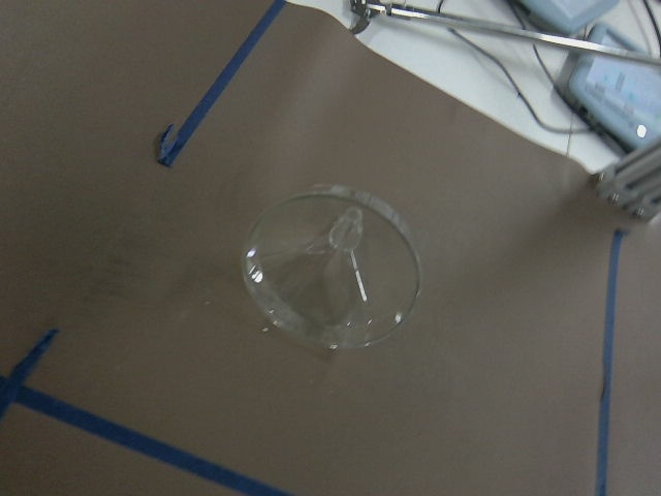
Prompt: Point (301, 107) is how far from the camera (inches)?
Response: About 16.4 inches from the camera.

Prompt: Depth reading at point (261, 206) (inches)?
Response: 14.4 inches, roughly.

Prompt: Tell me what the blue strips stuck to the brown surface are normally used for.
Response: Tape like this is normally used for masking or marking out areas on a surface.

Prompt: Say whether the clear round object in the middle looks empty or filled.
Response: It looks empty.

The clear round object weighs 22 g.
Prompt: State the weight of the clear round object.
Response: 22 g

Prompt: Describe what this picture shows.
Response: A clear, round, glass-like object sits on a brown surface marked with strips of blue tape, with light blue objects and dark cables on a white area at the top right.

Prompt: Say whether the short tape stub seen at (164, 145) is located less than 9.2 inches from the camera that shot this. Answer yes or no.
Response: no

